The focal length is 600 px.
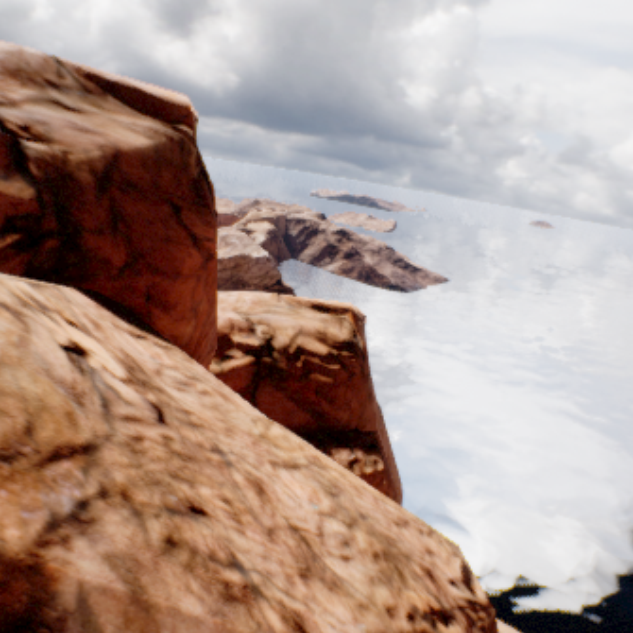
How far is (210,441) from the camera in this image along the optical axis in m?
6.99

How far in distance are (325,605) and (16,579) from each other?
334cm

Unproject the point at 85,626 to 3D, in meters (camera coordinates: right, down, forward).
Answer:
(-1.35, 1.80, 3.53)

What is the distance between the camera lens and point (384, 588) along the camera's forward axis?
7050 mm

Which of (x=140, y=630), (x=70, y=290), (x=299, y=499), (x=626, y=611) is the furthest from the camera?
(x=626, y=611)

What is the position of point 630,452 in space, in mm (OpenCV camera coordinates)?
(34988, 15171, 68511)

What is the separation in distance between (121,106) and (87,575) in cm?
1039

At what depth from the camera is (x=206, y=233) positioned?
11.8m

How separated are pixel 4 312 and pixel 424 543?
6.89 meters

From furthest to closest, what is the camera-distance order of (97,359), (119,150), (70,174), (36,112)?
(119,150) → (36,112) → (70,174) → (97,359)

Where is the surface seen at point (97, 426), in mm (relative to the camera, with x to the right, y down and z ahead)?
(-1935, 961, 5300)

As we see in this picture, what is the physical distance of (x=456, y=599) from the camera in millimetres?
8399

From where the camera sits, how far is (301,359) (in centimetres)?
2719

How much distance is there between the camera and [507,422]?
71.0 metres

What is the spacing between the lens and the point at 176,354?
30.6 ft

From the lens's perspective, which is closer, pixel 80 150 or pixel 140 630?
pixel 140 630

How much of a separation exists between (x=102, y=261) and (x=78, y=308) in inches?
77.7

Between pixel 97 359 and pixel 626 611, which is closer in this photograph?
pixel 97 359

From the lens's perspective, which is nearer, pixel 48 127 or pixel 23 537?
pixel 23 537

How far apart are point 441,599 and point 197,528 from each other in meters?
4.30

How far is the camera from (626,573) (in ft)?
154

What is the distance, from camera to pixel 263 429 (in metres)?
8.62

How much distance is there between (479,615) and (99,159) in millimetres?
9218
